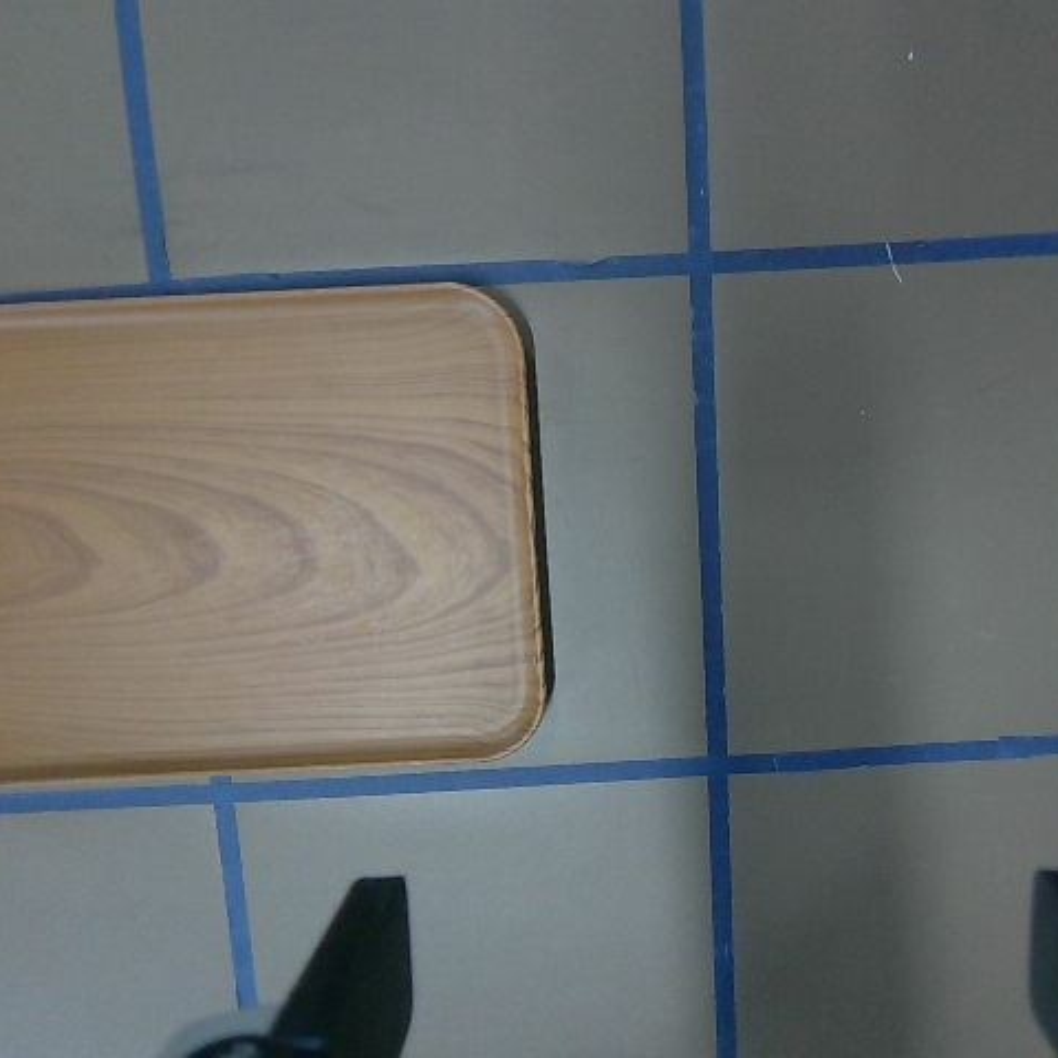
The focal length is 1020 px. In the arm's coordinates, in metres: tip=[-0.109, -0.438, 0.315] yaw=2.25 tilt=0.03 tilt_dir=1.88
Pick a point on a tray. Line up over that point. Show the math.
Tray: at (228, 523)
Spot straight below the gripper: (649, 569)
Offset right in the image: about -0.196 m
Offset up in the image: about 0.027 m
Image right, in the arm's axes = (cos(yaw), sin(yaw)) = (cos(2.25), sin(2.25)) = (-0.628, 0.778)
Image up, in the arm's axes = (-sin(yaw), cos(yaw)) = (-0.778, -0.628)
Move = offset right * image right + offset up * image up = -0.196 * (-0.628, 0.778) + 0.027 * (-0.778, -0.628) = (0.102, -0.169) m
Target = tip + move = (-0.109, -0.438) + (0.102, -0.169) = (-0.007, -0.607) m
Length of the move = sqrt(0.102^2 + (-0.169)^2) = 0.197 m
Lined up before the move (within 0.02 m)? 0.197 >= 0.02, so no
